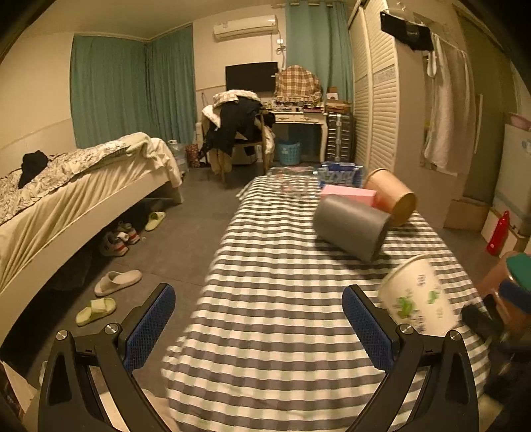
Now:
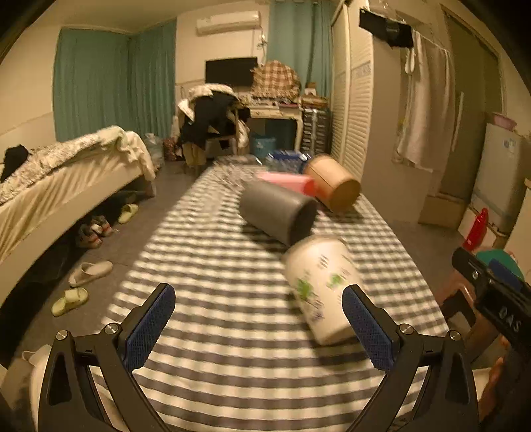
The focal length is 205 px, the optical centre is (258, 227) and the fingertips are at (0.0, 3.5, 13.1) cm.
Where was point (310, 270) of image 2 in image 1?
[412, 289]
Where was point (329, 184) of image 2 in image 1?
[392, 198]
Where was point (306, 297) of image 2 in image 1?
[409, 313]
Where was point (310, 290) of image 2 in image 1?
[413, 307]
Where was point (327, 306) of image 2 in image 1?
[428, 320]
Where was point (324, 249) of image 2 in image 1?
[420, 268]
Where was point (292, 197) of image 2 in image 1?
[372, 214]
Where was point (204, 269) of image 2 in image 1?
[290, 287]
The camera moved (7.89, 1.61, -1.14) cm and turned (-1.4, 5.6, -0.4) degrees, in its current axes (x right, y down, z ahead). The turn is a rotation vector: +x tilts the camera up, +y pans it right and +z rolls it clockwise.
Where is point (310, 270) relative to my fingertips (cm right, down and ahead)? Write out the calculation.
In image 1: (412, 289)
Lens distortion: too large to triangulate
Estimated depth ≈ 16.4 cm
Right of the camera ≈ 4.4 cm
Down from the camera ≈ 3.6 cm
Offset = (right, down, depth) - fingertips = (4.4, 3.6, 16.4) - (0.0, 3.5, 13.1) = (4.4, 0.1, 3.3) cm
Between the fingers? no
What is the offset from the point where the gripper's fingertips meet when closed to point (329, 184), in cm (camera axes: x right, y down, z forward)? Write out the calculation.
In image 1: (392, 198)
Lens distortion: too large to triangulate
Estimated depth ≈ 32.4 cm
Right of the camera ≈ 11.9 cm
Down from the camera ≈ -7.2 cm
Offset = (right, down, depth) - fingertips = (11.9, -7.2, 32.4) - (0.0, 3.5, 13.1) = (11.9, -10.7, 19.3) cm
Between the fingers? no
